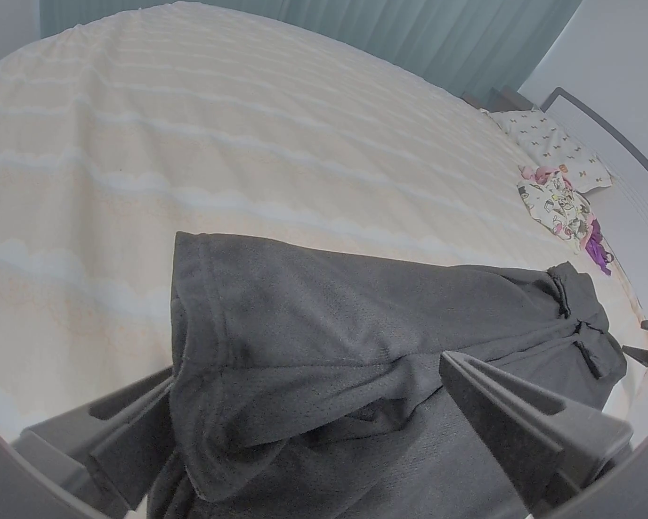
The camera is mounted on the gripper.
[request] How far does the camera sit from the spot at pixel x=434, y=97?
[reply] 710 mm, roughly.
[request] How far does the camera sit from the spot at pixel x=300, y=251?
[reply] 140 mm, roughly.
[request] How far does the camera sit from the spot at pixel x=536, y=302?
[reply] 216 mm, roughly.
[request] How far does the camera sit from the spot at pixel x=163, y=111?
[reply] 179 mm, roughly.
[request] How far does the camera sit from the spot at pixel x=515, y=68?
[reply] 1132 mm, roughly.
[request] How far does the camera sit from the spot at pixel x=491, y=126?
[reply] 937 mm, roughly.
